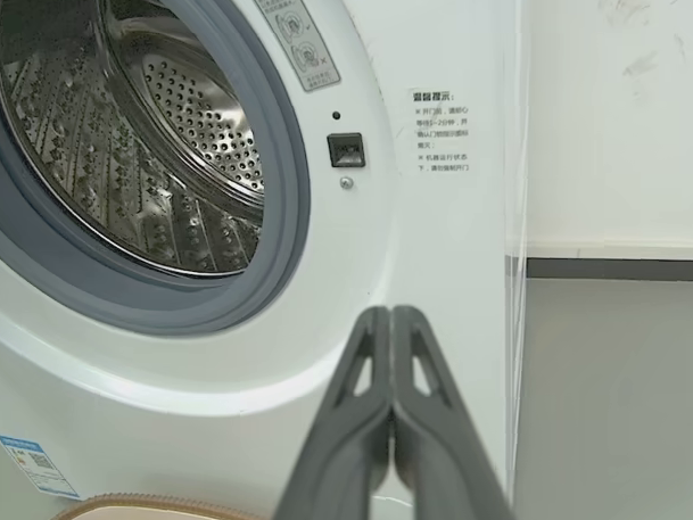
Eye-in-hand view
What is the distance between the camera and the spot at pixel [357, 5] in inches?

about 11.7 in

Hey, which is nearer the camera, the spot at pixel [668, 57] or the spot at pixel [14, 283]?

the spot at pixel [14, 283]

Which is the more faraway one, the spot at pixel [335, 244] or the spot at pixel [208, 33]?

the spot at pixel [335, 244]

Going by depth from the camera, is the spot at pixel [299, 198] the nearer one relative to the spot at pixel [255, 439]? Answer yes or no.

yes

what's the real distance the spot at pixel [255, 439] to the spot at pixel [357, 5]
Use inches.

about 15.5 in

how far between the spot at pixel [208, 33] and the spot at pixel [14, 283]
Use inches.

about 13.6 in

